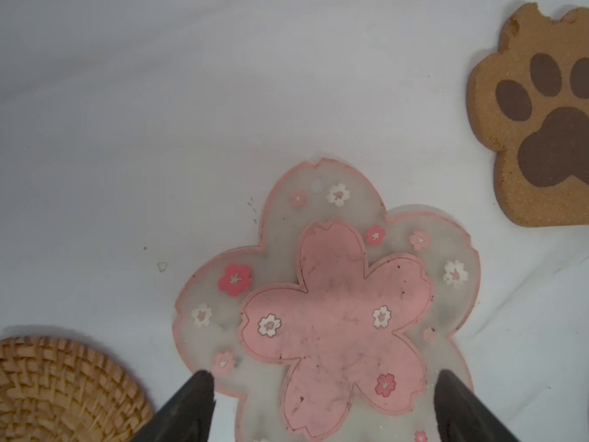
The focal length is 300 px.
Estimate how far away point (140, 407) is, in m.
0.131
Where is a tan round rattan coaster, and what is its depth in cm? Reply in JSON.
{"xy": [23, 417], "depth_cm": 12.3}
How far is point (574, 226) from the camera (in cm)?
17.5
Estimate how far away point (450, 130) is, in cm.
16.4
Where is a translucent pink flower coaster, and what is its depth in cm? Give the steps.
Pixel: (318, 319)
Edge pixels: (178, 315), (450, 338)
Size in the image = sqrt((450 - 178)^2 + (338 - 315)^2) = 273 px
True size: about 13.9 cm
Depth = focal length * true size / size in the image = 300 * 13.9 / 273 = 15.3 cm
